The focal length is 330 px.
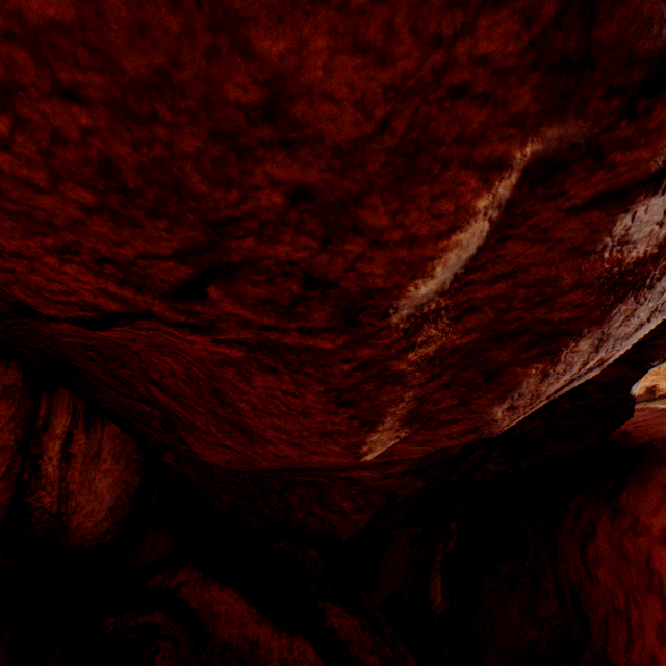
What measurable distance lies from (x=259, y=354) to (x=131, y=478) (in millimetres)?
5836

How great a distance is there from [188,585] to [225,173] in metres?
6.92

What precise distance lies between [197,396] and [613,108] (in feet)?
11.6

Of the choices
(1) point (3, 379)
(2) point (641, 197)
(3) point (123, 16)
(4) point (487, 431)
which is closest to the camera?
(3) point (123, 16)

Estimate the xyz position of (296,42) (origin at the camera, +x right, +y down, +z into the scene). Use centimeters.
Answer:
(-13, -104, 119)

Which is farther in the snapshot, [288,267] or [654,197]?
[654,197]

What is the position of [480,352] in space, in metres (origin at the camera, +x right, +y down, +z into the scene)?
(1.24, 0.16, 2.80)

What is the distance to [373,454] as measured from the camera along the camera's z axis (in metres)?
3.42

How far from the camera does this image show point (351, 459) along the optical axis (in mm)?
3250

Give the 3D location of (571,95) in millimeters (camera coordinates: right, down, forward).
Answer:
(1013, -1008, 1412)

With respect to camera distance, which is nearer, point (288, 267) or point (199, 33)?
point (199, 33)

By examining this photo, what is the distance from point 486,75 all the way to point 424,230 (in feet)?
2.12

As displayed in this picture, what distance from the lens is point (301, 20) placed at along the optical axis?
1157 millimetres

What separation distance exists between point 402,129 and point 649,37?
104cm

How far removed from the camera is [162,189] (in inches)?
58.6

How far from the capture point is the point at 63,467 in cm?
572

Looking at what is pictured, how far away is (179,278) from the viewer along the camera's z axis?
1.90 m

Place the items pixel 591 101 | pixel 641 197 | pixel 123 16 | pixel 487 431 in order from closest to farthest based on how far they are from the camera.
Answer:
1. pixel 123 16
2. pixel 591 101
3. pixel 641 197
4. pixel 487 431

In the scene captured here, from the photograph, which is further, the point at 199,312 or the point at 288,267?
the point at 199,312

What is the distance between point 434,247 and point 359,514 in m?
5.32

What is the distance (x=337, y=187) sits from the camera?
5.14ft

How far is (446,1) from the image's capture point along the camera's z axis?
3.88 feet

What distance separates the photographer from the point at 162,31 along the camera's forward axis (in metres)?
1.16
